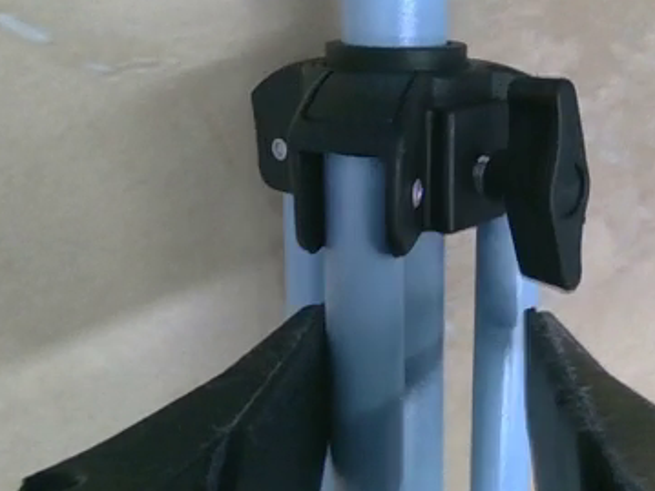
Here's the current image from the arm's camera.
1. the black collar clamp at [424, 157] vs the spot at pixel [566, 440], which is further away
the black collar clamp at [424, 157]
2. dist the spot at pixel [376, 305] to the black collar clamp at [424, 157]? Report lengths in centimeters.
about 2.5 centimeters
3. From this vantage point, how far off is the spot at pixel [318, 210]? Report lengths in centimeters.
about 12.9 centimeters
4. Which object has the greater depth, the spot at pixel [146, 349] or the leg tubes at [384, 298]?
the spot at pixel [146, 349]
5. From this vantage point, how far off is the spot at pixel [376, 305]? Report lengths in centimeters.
about 12.9 centimeters
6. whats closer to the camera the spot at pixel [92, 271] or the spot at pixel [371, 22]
the spot at pixel [371, 22]
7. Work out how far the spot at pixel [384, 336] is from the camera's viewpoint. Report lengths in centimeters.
about 13.0 centimeters
